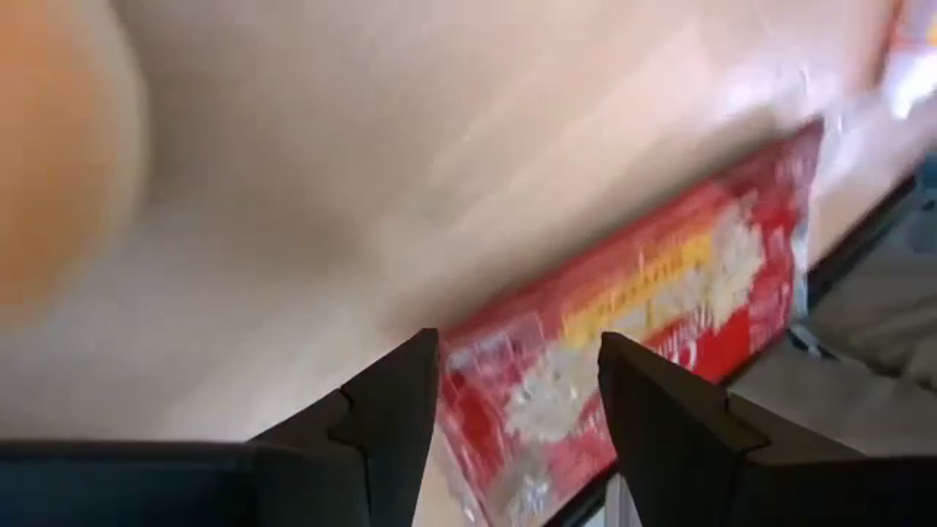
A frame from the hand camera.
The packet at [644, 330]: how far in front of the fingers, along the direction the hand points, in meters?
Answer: Still 0.07 meters.
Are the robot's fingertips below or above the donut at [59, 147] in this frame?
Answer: In the frame, the robot's fingertips are below the donut at [59, 147].
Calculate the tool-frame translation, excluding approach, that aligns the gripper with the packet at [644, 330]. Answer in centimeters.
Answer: Move the gripper 6 centimeters to the right and 3 centimeters down.
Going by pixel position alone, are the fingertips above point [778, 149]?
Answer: No.
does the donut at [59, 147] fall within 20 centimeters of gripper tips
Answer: yes
